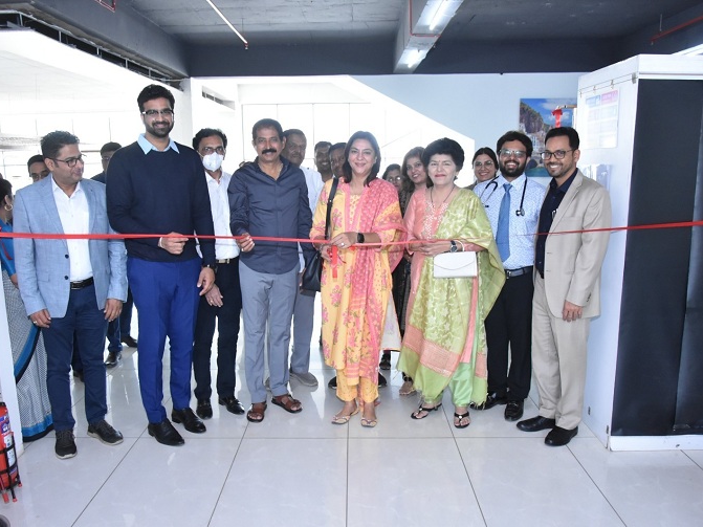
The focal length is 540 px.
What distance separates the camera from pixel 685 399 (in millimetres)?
2887

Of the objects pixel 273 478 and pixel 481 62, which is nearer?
pixel 273 478

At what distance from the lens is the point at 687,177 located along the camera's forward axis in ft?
8.99

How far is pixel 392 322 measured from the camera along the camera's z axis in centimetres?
320

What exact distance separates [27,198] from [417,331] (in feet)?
7.25

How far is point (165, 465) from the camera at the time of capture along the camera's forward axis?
8.83 feet

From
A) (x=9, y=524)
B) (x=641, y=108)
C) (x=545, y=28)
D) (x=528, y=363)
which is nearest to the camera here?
(x=9, y=524)

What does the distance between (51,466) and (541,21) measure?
795 centimetres

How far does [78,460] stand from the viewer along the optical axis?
2745mm

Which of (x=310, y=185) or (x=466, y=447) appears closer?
(x=466, y=447)

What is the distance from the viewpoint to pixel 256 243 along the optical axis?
10.0 ft

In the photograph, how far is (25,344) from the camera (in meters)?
2.94

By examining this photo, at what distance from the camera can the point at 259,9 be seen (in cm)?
708

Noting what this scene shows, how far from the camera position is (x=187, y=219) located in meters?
2.87

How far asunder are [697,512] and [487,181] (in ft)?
6.59

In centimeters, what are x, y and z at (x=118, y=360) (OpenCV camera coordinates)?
(-184, 77, 422)

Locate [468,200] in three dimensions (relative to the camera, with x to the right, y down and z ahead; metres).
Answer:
(0.65, -0.35, 3.00)

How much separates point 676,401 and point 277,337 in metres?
2.19

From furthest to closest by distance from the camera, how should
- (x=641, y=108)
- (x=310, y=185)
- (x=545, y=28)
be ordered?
(x=545, y=28), (x=310, y=185), (x=641, y=108)

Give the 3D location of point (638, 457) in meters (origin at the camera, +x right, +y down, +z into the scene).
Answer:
(1.48, 1.00, 2.83)

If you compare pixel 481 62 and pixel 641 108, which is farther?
pixel 481 62

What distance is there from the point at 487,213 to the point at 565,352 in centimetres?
92

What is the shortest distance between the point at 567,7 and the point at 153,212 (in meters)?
6.60
